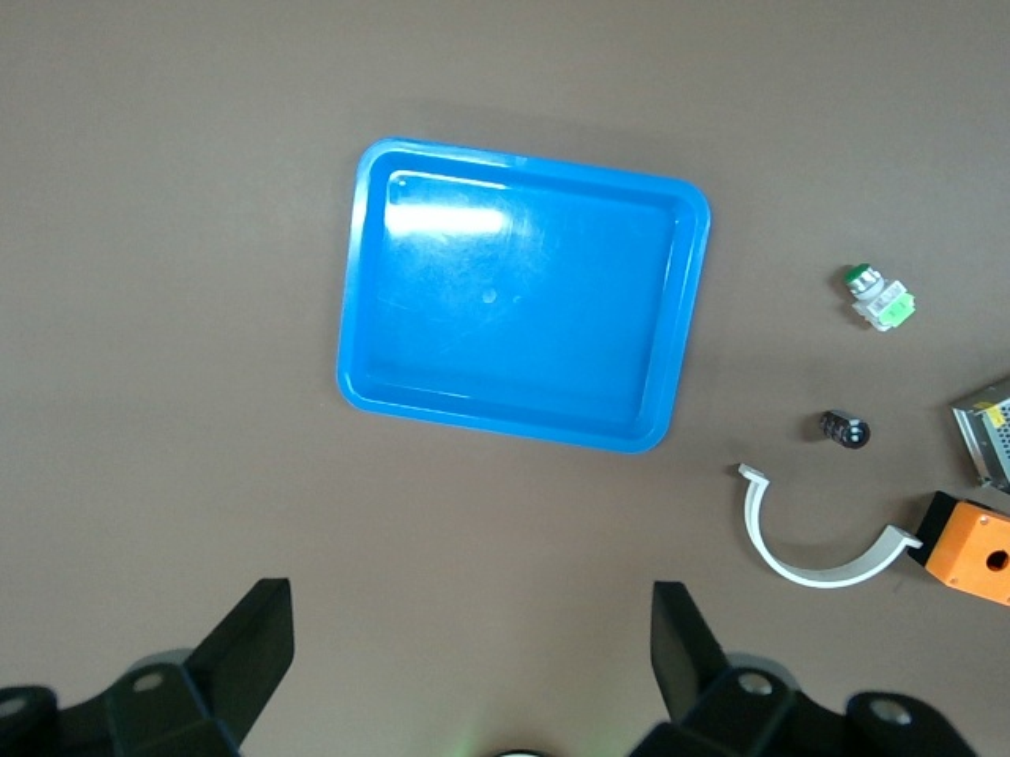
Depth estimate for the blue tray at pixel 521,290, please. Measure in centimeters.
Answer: Its depth is about 61.1 cm.
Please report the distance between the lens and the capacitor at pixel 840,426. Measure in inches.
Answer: 22.9 in, roughly.
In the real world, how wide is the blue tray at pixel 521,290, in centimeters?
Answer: Approximately 33.3 cm.
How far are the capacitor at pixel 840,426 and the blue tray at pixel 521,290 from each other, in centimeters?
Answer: Around 33.4 cm, point to point.
